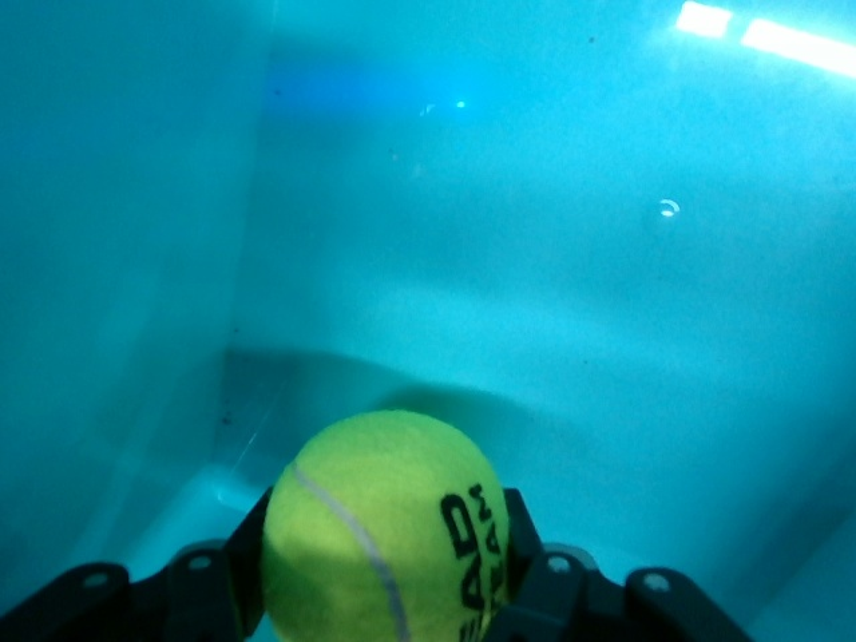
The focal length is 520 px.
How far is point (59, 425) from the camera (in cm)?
10.3
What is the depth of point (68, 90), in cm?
7.7
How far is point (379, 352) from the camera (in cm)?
16.2
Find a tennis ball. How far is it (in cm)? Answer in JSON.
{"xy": [384, 542], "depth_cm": 11.2}
